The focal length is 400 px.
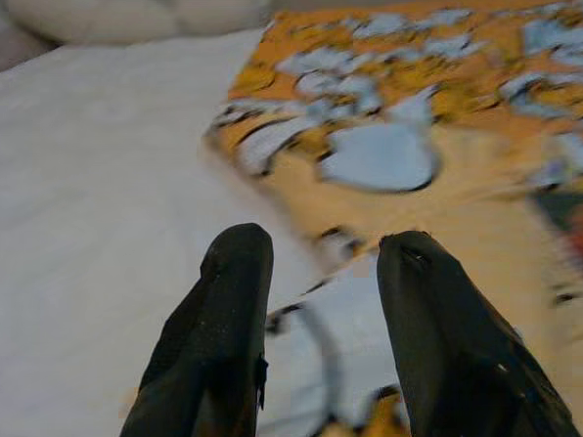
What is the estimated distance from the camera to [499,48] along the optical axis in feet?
2.364

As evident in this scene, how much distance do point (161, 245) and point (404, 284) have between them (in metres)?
0.371

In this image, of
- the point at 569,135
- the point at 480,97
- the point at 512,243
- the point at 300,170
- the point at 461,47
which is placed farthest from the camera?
the point at 461,47

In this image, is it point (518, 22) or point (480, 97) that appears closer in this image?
point (480, 97)

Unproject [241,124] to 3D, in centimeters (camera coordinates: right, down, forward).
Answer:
(-6.2, -11.5, 49.0)

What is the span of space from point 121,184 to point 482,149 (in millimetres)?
439

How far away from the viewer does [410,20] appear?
970 millimetres

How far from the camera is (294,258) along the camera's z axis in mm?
377

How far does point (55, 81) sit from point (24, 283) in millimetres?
713

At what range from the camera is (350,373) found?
24.9 cm

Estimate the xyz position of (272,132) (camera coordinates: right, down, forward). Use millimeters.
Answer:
(-22, -99, 460)

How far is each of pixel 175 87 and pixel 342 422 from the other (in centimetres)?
73.6

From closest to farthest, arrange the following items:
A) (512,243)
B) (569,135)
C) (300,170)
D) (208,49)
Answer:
(512,243) < (300,170) < (569,135) < (208,49)

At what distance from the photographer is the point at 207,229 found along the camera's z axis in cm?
43.1

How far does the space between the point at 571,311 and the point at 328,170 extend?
225 millimetres

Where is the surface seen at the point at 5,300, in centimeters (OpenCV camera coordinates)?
(-27.4, 7.9, 38.2)

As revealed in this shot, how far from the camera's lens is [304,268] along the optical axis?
0.364 metres

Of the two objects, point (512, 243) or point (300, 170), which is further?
point (300, 170)

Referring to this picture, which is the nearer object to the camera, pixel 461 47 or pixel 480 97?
pixel 480 97

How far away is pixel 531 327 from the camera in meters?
0.239

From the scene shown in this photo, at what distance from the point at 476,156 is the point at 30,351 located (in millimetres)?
449

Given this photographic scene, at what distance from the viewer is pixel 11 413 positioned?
0.962 feet

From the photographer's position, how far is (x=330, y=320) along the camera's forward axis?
10.81 inches
